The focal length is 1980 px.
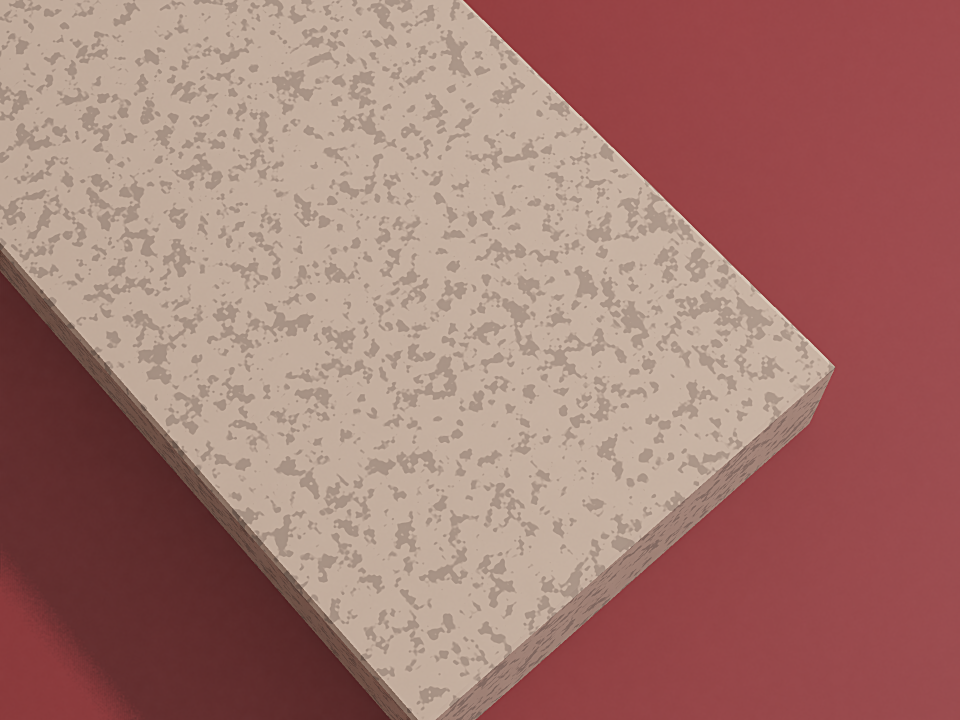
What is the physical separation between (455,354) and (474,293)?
0.012m

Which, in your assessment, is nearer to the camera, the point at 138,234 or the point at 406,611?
the point at 406,611

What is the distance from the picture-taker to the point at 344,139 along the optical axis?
1.217 feet

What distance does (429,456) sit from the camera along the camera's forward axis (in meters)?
0.349

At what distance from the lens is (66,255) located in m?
0.363

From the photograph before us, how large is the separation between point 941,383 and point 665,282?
66 mm

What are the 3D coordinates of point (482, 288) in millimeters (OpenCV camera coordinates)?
(0, -13, 360)

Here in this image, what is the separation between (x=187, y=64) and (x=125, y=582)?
9.9cm

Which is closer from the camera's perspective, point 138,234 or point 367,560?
point 367,560

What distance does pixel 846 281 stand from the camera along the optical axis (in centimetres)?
39.6

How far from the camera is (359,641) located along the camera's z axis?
0.337 meters

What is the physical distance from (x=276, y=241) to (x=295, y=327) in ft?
0.057

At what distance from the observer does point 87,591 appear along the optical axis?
0.375 meters

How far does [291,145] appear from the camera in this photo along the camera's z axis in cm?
37.0

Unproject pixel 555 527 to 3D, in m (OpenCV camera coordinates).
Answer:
(0.013, 0.029, 0.344)

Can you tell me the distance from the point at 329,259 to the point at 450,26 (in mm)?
53

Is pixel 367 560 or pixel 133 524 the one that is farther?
pixel 133 524

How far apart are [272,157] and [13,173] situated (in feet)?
0.158

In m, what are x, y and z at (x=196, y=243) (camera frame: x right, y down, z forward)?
(-0.052, -0.021, 0.364)

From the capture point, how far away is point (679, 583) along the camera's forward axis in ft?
1.229

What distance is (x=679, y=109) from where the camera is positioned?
1.345ft
